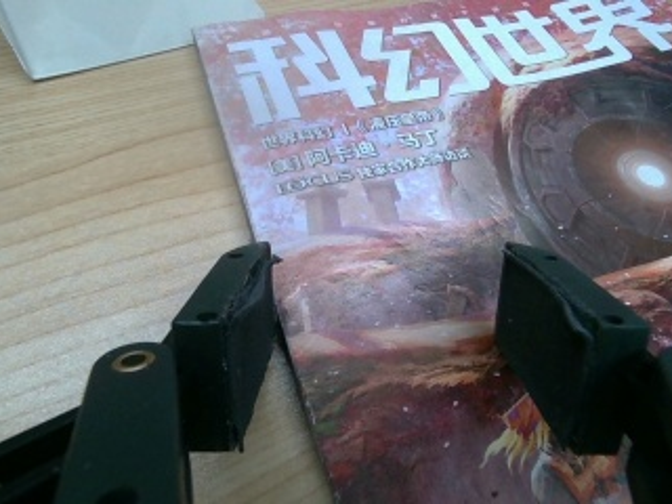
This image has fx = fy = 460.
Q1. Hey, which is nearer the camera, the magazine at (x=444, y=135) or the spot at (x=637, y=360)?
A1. spot at (x=637, y=360)

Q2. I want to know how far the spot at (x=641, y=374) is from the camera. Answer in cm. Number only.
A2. 6.6

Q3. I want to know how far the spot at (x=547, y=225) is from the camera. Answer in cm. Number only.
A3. 12.0

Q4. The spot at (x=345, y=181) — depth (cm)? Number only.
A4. 12.1

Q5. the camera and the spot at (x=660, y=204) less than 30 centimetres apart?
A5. Yes.

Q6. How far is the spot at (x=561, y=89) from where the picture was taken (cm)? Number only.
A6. 16.0

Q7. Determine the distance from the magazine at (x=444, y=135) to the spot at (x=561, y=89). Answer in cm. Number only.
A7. 5.6

